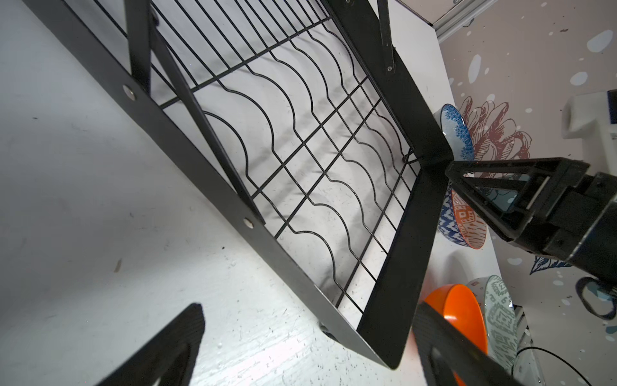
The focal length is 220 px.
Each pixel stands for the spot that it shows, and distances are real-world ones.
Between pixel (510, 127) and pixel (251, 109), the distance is 25.4 inches.
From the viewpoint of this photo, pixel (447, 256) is 15.2 inches away.
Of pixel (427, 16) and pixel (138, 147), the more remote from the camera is pixel (427, 16).
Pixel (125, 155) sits 6.2 inches from the camera.
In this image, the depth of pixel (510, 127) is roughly 20.9 inches.
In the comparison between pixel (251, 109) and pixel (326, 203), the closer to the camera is pixel (251, 109).
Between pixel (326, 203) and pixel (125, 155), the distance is 7.1 inches.
